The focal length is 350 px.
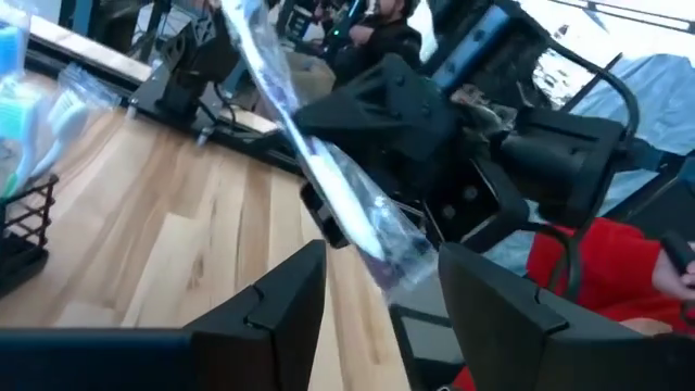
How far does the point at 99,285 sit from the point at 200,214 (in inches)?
5.92

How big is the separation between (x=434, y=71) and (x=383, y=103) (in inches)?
1.37

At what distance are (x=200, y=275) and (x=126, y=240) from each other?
8.2 centimetres

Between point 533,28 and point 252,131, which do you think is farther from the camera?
point 252,131

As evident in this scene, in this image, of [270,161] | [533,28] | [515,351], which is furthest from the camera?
[270,161]

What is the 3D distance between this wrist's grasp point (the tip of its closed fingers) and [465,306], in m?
0.031

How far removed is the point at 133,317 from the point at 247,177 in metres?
0.292

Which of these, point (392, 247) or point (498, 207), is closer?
point (392, 247)

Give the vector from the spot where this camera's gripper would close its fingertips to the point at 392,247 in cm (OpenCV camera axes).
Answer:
(0.8, 0.2, 4.0)

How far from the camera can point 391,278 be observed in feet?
0.485

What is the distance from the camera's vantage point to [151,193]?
1.406 feet

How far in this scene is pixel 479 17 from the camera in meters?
0.181

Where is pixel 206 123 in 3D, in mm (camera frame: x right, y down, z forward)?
(-234, -123, 574)

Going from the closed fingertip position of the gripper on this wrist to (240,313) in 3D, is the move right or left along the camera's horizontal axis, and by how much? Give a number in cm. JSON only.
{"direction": "left", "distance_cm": 3.0}

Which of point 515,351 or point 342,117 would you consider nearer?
point 515,351

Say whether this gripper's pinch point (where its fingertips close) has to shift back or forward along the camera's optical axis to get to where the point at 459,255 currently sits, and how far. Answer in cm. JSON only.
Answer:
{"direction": "back", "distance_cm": 1.9}

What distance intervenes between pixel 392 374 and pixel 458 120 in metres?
0.339

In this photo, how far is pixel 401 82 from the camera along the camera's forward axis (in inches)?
7.56

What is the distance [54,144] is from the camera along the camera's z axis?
8.12 inches

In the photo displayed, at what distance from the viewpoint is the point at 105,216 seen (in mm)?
370

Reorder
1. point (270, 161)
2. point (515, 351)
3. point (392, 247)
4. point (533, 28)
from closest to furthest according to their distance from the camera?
point (515, 351) < point (392, 247) < point (533, 28) < point (270, 161)

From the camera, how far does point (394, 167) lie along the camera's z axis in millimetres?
215

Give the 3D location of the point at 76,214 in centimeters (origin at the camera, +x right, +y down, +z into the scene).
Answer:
(-27.9, 1.6, 35.5)

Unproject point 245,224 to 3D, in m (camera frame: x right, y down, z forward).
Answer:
(-0.142, 0.035, 0.480)

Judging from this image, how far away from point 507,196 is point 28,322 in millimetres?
355

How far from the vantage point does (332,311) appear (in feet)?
1.454

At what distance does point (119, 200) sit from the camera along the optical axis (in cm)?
39.7
